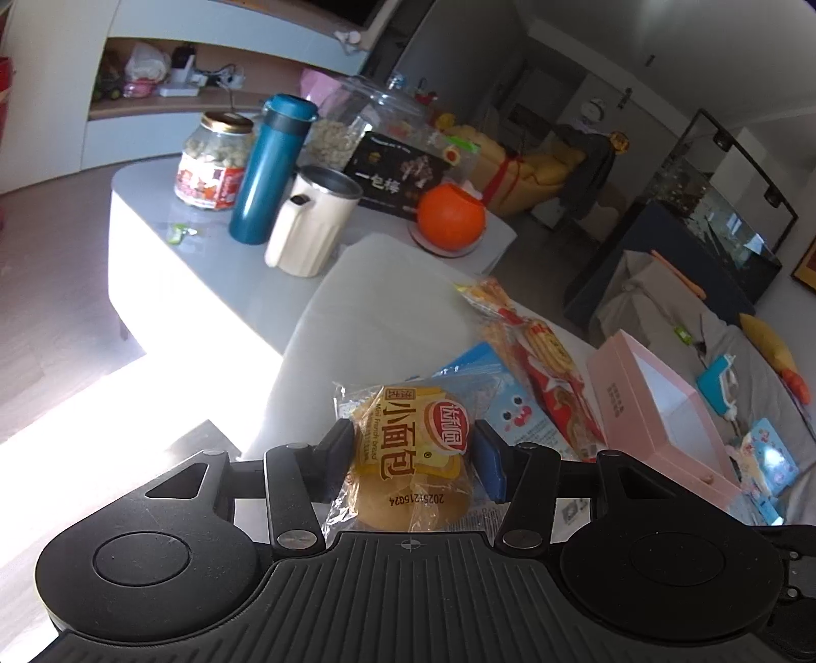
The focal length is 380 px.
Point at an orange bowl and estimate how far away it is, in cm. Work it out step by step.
Pixel: (449, 215)
Edge pixels: (420, 199), (479, 237)
Size in pixels = sqrt((479 - 420)^2 + (237 - 199)^2) = 70 px
True size ≈ 15.0 cm
Distance = focal length * true size / size in pixels = 380 * 15.0 / 70 = 81.4 cm
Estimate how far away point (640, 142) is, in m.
4.087
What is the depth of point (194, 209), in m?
0.493
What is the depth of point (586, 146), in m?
1.692
